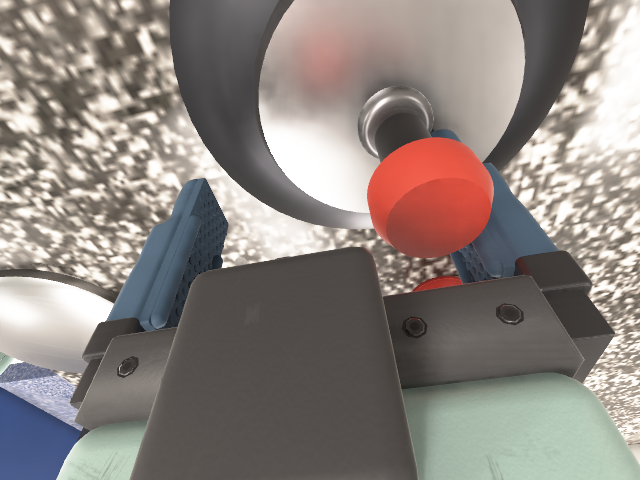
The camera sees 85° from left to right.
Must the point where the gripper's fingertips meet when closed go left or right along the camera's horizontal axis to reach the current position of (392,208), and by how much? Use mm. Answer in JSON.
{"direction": "right", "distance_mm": 18}

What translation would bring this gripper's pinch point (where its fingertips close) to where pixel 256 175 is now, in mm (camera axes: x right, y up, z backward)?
(-35, 10, -38)

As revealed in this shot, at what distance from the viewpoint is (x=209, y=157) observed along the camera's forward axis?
21.2 centimetres

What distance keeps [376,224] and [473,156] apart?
2.9 centimetres

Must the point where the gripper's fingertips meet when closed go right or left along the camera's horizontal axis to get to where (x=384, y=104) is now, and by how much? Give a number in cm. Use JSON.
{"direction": "right", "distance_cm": 2.3}

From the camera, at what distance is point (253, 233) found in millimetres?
254

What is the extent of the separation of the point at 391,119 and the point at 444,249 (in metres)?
0.049

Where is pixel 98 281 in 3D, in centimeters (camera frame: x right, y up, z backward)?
(-18.0, -3.4, -28.3)

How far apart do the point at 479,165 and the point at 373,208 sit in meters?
0.027

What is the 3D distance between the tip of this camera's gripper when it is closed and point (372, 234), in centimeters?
11.1

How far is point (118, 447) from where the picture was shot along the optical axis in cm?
6.2

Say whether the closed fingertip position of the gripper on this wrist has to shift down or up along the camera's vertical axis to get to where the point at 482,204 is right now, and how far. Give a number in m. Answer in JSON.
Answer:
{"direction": "down", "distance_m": 0.017}

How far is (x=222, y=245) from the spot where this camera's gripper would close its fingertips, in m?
0.052

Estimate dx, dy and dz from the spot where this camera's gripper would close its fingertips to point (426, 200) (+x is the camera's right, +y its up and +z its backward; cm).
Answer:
(2.6, -1.6, 7.2)

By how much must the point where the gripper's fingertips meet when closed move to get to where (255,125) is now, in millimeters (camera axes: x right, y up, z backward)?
(-31, 31, -16)

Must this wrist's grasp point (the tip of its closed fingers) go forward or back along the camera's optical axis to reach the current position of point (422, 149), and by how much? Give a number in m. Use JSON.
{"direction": "back", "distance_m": 0.071}

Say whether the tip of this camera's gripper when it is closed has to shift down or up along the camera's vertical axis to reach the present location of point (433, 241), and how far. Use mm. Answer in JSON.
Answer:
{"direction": "down", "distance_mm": 26}

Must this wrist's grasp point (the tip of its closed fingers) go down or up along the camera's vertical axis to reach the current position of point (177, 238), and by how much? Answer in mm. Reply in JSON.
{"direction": "down", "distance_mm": 25}

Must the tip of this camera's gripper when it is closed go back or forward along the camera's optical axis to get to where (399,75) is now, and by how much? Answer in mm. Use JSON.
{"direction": "back", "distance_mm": 24}

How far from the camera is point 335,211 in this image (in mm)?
211
